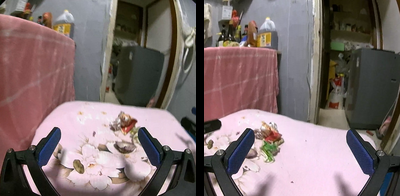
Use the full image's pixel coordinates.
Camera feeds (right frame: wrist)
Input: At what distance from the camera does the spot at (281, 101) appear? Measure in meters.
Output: That's 0.790 m.
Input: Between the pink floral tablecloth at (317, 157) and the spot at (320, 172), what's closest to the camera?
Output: The spot at (320, 172), it seems.
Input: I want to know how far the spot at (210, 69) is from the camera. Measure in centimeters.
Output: About 24.9 cm from the camera.
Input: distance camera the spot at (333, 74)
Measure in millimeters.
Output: Roughly 1528 mm from the viewpoint.
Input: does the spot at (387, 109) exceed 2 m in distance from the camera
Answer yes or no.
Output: No.
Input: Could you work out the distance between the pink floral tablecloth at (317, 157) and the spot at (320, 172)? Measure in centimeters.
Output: My estimate is 4.0 cm.
